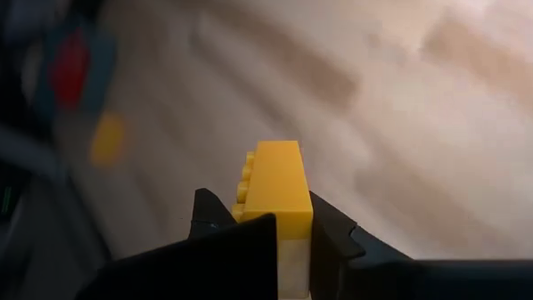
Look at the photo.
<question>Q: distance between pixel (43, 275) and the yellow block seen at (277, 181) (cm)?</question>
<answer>301.2 centimeters.</answer>
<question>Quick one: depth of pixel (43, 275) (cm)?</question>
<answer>232.4 centimeters.</answer>
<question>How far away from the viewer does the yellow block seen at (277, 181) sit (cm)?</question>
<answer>10.7 centimeters.</answer>
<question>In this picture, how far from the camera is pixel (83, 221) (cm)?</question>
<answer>48.8 centimeters.</answer>
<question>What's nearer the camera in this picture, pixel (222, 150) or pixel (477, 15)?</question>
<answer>Pixel (477, 15).</answer>
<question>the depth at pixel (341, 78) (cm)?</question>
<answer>27.2 centimeters.</answer>
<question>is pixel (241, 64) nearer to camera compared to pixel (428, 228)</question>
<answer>Nope.</answer>
